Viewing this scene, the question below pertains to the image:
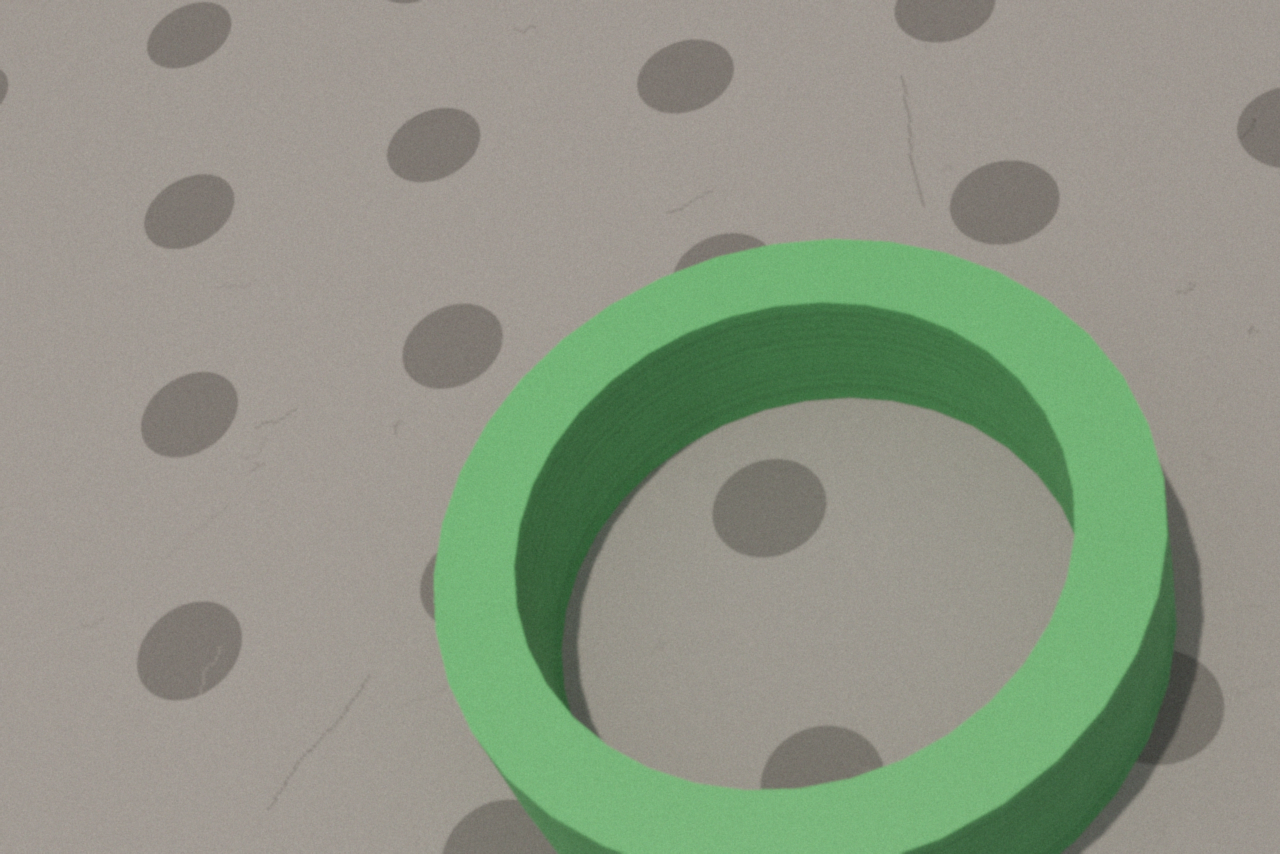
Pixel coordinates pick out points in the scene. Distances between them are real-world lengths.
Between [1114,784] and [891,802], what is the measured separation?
35 mm

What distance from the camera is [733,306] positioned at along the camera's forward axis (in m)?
0.317

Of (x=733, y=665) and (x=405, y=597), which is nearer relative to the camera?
(x=733, y=665)

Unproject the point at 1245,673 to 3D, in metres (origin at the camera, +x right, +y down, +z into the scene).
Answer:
(0.080, 0.033, 0.291)

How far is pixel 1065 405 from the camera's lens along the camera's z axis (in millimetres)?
293

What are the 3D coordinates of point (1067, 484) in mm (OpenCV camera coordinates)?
(58, 8, 298)

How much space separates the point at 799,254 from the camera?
32.0 centimetres

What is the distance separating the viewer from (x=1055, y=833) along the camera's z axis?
0.279 m

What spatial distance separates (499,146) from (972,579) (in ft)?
0.404

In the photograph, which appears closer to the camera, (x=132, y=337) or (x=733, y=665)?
(x=733, y=665)

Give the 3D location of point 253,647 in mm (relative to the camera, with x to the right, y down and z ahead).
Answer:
(-59, 34, 334)

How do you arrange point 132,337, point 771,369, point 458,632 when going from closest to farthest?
point 458,632, point 771,369, point 132,337

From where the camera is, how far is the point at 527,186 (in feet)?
1.227

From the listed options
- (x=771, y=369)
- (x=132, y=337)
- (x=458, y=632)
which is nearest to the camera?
(x=458, y=632)

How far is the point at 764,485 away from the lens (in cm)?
32.7

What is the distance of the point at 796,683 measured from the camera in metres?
0.307

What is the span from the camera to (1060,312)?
302 millimetres

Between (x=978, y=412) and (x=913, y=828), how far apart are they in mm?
76

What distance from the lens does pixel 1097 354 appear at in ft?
0.974

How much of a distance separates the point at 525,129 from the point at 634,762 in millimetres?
141

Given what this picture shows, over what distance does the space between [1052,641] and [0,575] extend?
174mm

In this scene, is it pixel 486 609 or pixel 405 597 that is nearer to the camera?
pixel 486 609

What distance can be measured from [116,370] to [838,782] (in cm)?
16.2
